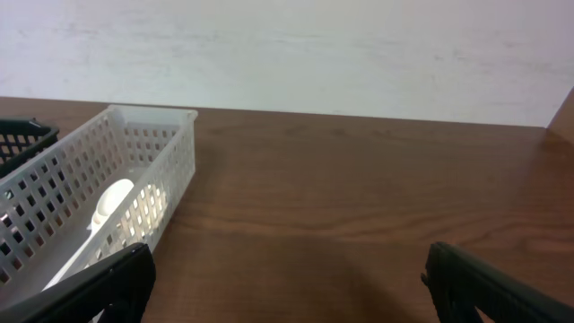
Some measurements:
To center on the white basket located at (132, 144), the arm must translate left.
The white basket located at (132, 144) lies ahead of the gripper tips, along the gripper axis, by 30.1cm.
Relative to the gripper, the black basket located at (27, 129) is on the left.
Looking down the gripper's axis, the fingertips are behind the black basket located at (27, 129) by 24.9cm.
